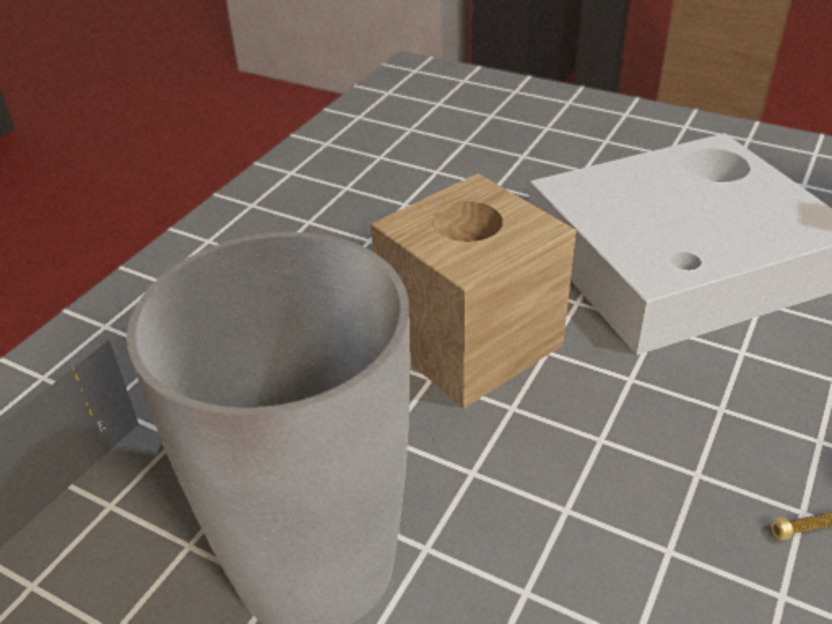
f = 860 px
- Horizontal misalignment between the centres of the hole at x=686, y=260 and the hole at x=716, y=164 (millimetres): 89 millimeters
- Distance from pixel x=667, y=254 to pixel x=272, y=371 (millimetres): 196 millimeters
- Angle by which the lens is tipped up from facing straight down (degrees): 50°
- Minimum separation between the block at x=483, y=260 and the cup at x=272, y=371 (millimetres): 57 millimeters
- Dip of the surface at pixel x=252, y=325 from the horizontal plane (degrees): 87°
